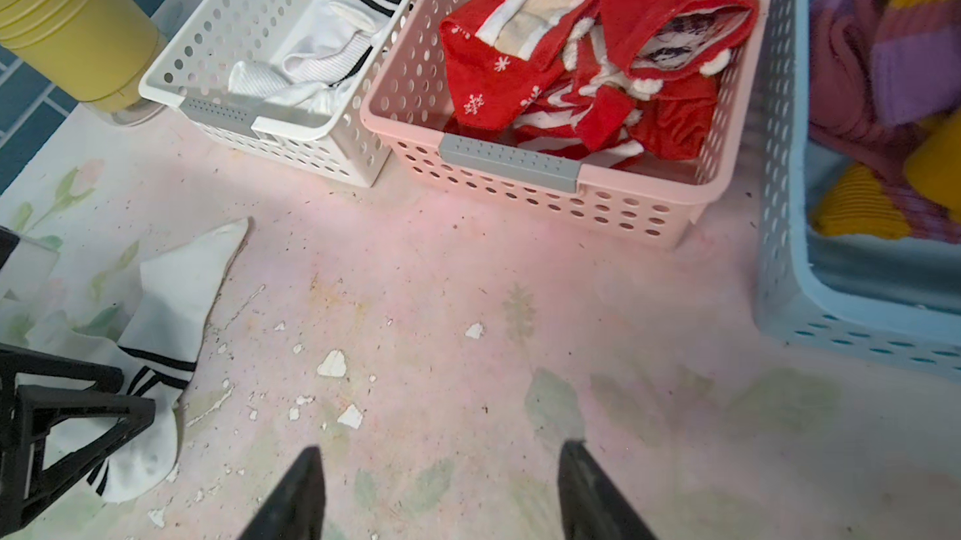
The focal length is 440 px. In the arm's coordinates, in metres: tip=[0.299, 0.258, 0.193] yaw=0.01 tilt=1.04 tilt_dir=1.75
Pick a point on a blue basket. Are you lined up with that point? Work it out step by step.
Blue basket: pixel (880, 307)
Where the gripper would land if lowered straight down: (521, 484)
Gap right in the picture: about 0.150 m
Gap up in the picture: about 0.053 m
Picture right, in the arm's axes = (cos(yaw), sin(yaw)) = (cos(0.01), sin(0.01)) = (1.000, 0.010)
Picture up, in the arm's axes = (-sin(yaw), cos(yaw)) = (-0.010, 1.000)
Move = gap right * picture right + gap up * picture up = 0.150 * (1.000, 0.010) + 0.053 * (-0.010, 1.000) = (0.149, 0.054) m
Target = tip + move = (0.299, 0.258) + (0.149, 0.054) = (0.448, 0.312) m
Length of the move = sqrt(0.149^2 + 0.054^2) = 0.158 m
Lined up (within 0.02 m)? 0.158 >= 0.02, so no
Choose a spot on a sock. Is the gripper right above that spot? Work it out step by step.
Sock: pixel (368, 6)
Where the gripper would land if lowered straight down: (521, 484)
Gap right in the picture: about -0.109 m
Gap up in the picture: about 0.386 m
Picture right, in the arm's axes = (cos(yaw), sin(yaw)) = (cos(0.01), sin(0.01)) = (1.000, 0.010)
Picture up, in the arm's axes = (-sin(yaw), cos(yaw)) = (-0.010, 1.000)
Move = gap right * picture right + gap up * picture up = -0.109 * (1.000, 0.010) + 0.386 * (-0.010, 1.000) = (-0.113, 0.385) m
Target = tip + move = (0.299, 0.258) + (-0.113, 0.385) = (0.186, 0.643) m
Length of the move = sqrt((-0.113)^2 + 0.385^2) = 0.401 m
Lined up (within 0.02 m)? 0.401 >= 0.02, so no
